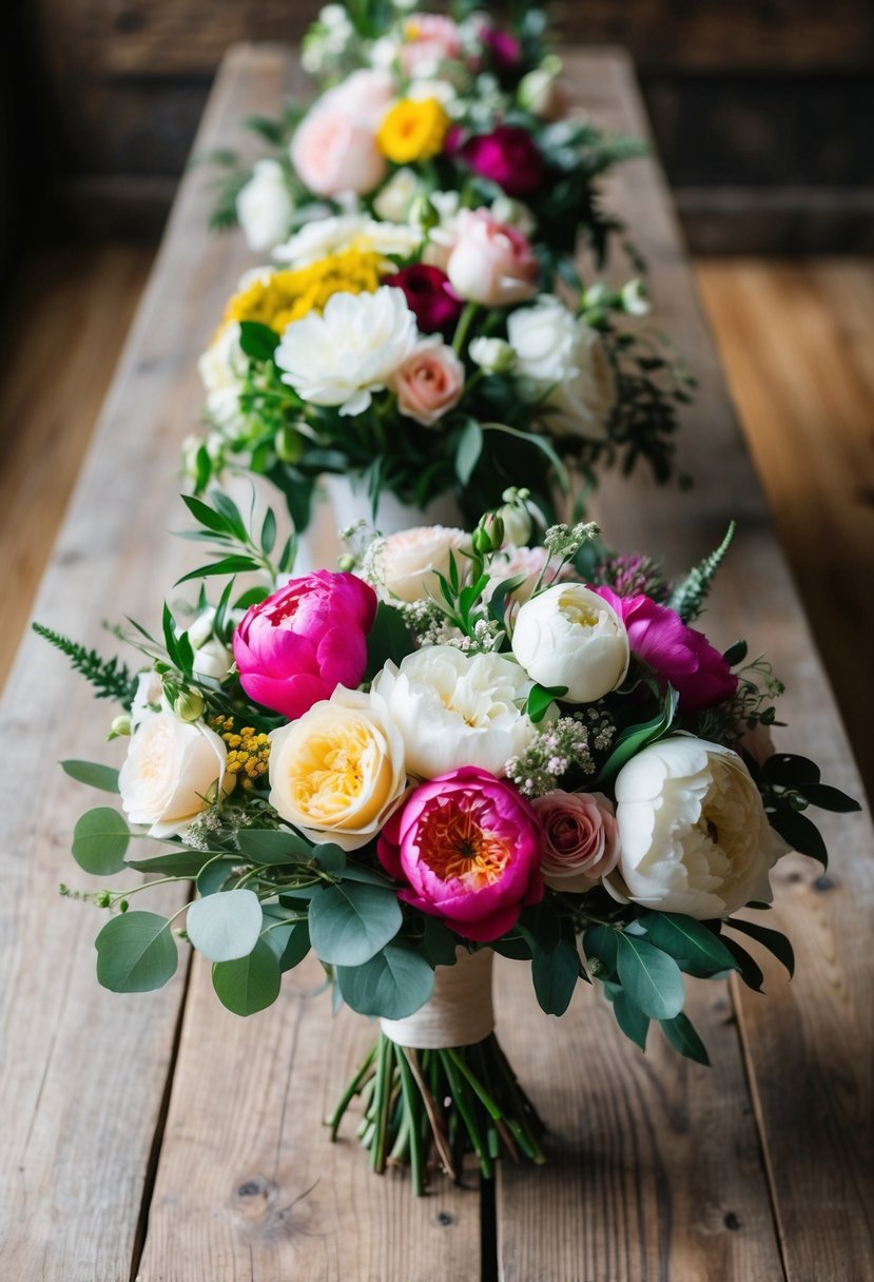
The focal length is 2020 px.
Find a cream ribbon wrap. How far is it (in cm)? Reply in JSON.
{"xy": [451, 1007], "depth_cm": 104.0}
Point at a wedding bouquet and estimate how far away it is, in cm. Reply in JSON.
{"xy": [445, 799], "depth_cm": 87.3}
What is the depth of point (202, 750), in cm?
92.1
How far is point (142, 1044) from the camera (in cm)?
115.7
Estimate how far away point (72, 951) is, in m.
1.214
